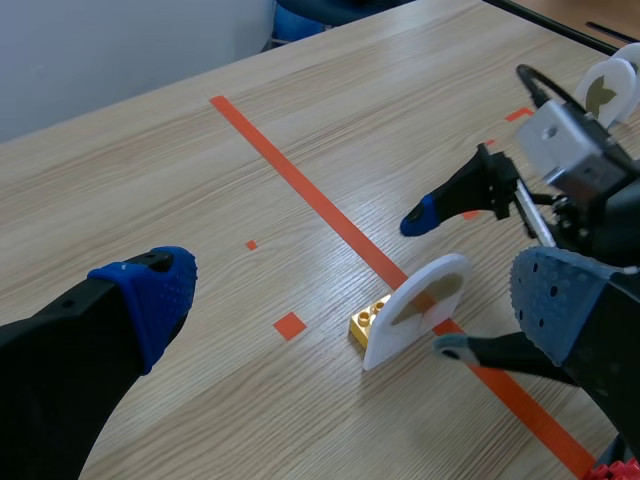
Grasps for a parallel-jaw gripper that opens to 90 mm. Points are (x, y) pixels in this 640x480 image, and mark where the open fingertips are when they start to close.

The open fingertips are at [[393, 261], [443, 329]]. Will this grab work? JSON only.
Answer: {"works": true}

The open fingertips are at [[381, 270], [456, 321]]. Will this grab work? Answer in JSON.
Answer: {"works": true}

